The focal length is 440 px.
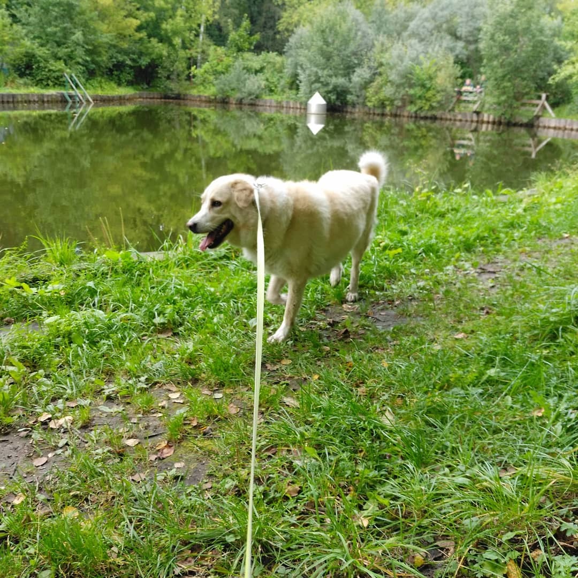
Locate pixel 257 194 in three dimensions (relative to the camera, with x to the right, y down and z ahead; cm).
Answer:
(-21, -63, 290)

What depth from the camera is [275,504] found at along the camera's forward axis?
1890mm

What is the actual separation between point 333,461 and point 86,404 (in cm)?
151

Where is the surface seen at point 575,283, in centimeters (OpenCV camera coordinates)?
(241, -5, 368)

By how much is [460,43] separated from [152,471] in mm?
37482

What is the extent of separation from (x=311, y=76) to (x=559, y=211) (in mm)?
16066

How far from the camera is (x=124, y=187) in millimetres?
9047

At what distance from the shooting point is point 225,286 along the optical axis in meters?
4.05

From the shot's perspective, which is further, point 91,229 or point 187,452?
point 91,229

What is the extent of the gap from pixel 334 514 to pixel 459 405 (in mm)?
995

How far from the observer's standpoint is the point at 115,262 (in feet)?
14.3

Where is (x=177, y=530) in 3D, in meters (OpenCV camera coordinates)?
(-0.44, 0.97, 1.75)

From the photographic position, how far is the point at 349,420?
232 centimetres

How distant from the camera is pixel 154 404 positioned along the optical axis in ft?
8.63

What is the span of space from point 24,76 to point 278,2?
24.6 m

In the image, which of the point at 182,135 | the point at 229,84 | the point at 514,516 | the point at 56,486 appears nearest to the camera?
the point at 514,516

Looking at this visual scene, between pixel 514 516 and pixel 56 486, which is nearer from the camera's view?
pixel 514 516

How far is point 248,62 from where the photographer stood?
31.7 meters

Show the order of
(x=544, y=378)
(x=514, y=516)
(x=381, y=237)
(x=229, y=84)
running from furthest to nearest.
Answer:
(x=229, y=84) > (x=381, y=237) > (x=544, y=378) > (x=514, y=516)

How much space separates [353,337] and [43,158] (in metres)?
10.5

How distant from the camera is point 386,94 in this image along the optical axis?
87.5 ft

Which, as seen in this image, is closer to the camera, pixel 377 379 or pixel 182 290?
pixel 377 379

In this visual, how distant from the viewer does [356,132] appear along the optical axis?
1977cm
